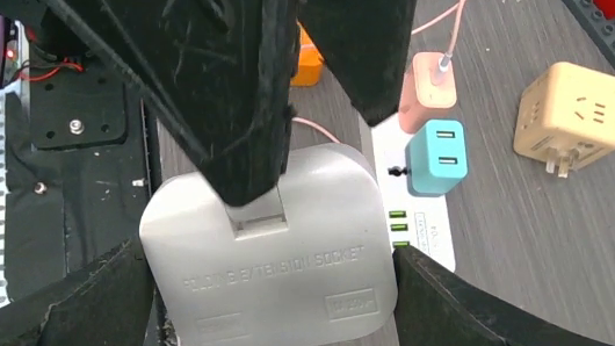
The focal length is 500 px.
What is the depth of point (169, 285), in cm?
13.5
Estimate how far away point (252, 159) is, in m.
0.095
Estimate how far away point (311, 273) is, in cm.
13.3
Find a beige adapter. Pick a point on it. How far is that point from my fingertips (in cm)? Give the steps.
Where the fingertips would meet: at (273, 251), depth: about 14.9 cm
Beige adapter: at (569, 120), depth: about 35.5 cm
Ahead = object depth - fingertip depth = 35.5 - 14.9 = 20.6 cm
Right of the fingertips: about 20.6 cm
Down from the fingertips: about -7.0 cm
Distance = sqrt(ahead^2 + right^2 + down^2) = sqrt(20.6^2 + 20.6^2 + (-7.0)^2) = 30.0 cm
